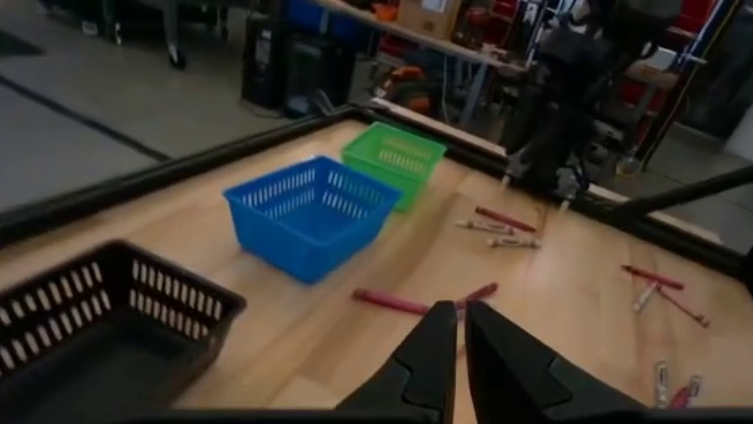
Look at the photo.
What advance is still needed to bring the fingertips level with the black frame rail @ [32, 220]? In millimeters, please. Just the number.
240

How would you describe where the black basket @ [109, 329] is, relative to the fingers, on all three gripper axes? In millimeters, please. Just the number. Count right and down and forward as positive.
[-232, 102, 167]

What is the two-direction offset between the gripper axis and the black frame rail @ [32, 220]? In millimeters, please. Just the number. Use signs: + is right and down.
[-331, 45]

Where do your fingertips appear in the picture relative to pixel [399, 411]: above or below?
above

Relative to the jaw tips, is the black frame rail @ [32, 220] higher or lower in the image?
higher

